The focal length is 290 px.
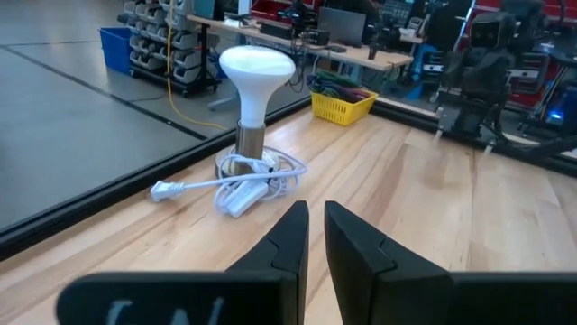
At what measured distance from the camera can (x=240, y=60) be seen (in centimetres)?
33.9

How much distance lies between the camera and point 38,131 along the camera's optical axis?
199.7 centimetres

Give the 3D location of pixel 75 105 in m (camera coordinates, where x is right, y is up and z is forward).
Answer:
(-1.805, 0.501, 2.416)

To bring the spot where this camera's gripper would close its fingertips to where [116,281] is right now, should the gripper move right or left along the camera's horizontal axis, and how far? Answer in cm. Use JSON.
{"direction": "left", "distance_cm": 3.1}

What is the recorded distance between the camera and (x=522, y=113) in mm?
3313

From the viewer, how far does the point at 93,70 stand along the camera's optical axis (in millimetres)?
3175

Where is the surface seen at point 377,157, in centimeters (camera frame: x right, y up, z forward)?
(16.3, 1.4, 54.9)

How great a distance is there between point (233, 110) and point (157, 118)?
694 millimetres

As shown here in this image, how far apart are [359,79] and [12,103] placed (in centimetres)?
271.8

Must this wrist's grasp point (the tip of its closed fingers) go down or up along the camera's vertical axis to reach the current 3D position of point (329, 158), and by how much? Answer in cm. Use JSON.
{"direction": "up", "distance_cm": 3.1}

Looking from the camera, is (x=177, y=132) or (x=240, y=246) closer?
(x=240, y=246)

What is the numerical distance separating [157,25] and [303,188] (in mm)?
2992

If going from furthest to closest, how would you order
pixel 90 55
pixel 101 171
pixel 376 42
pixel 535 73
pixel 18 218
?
pixel 90 55 > pixel 376 42 > pixel 101 171 > pixel 18 218 > pixel 535 73

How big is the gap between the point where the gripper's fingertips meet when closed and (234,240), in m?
0.23

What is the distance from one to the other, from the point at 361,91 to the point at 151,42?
2919 mm

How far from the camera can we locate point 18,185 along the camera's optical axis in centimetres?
153.3

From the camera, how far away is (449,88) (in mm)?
491

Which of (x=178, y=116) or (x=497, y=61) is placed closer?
(x=497, y=61)

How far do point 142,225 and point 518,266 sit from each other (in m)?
0.45

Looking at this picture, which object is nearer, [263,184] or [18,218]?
[263,184]

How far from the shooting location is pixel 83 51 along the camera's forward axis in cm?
367.4

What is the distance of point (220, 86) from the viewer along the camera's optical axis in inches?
129.26

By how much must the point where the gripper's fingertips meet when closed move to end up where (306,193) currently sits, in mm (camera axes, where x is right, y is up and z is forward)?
(13, -22, 307)

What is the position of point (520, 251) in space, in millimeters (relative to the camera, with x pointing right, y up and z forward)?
(299, -112, 375)

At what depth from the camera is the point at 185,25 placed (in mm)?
2643

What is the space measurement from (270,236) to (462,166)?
59.8 cm

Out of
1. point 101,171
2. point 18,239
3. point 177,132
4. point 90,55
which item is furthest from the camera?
point 90,55
